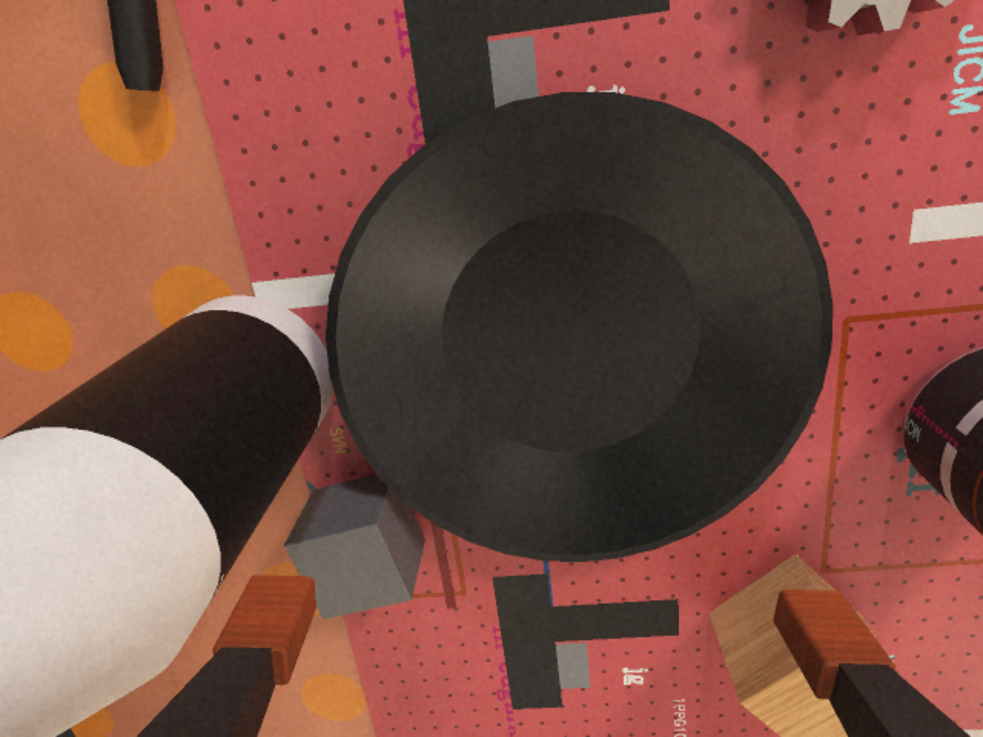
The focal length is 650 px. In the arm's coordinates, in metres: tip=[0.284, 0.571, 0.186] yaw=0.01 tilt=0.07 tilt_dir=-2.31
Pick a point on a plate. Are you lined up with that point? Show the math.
Plate: pixel (579, 326)
Spot straight below the gripper: (537, 368)
Error right in the picture ≈ 0.012 m
Error up in the picture ≈ 0.015 m
Picture right, in the arm's axes = (cos(yaw), sin(yaw)) = (cos(0.01), sin(0.01)) = (1.000, 0.010)
Picture up, in the arm's axes = (-sin(yaw), cos(yaw)) = (-0.010, 1.000)
Move = error right × picture right + error up × picture up = 0.012 × (1.000, 0.010) + 0.015 × (-0.010, 1.000) = (0.012, 0.015) m
Target = tip + move = (0.284, 0.571) + (0.012, 0.015) = (0.296, 0.586) m
Length of the move = √(0.012² + 0.015²) = 0.019 m
Lined up (within 0.02 m)? 0.019 < 0.02, so yes
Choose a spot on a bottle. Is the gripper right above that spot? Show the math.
Bottle: pixel (143, 502)
Spot straight below the gripper: (537, 368)
Error right in the picture ≈ -0.074 m
Error up in the picture ≈ 0.010 m (as if seen from straight overhead; perspective puts the point's pixel below the landing spot)
Picture right, in the arm's axes = (cos(yaw), sin(yaw)) = (cos(0.01), sin(0.01)) = (1.000, 0.010)
Picture up, in the arm's axes = (-sin(yaw), cos(yaw)) = (-0.010, 1.000)
Move = error right × picture right + error up × picture up = -0.074 × (1.000, 0.010) + 0.010 × (-0.010, 1.000) = (-0.074, 0.009) m
Target = tip + move = (0.284, 0.571) + (-0.074, 0.009) = (0.210, 0.580) m
Length of the move = √((-0.074)² + 0.009²) = 0.075 m
Lined up (within 0.02 m)? 0.075 ≥ 0.02, so no
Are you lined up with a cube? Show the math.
Cube: pixel (357, 547)
Spot straight below the gripper: (537, 368)
Error right in the picture ≈ -0.054 m
Error up in the picture ≈ -0.051 m
Picture right, in the arm's axes = (cos(yaw), sin(yaw)) = (cos(0.01), sin(0.01)) = (1.000, 0.010)
Picture up, in the arm's axes = (-sin(yaw), cos(yaw)) = (-0.010, 1.000)
Move = error right × picture right + error up × picture up = -0.054 × (1.000, 0.010) + (-0.051) × (-0.010, 1.000) = (-0.053, -0.052) m
Target = tip + move = (0.284, 0.571) + (-0.053, -0.052) = (0.231, 0.519) m
Length of the move = √((-0.053)² + (-0.052)²) = 0.074 m
Lined up (within 0.02 m)? 0.074 ≥ 0.02, so no
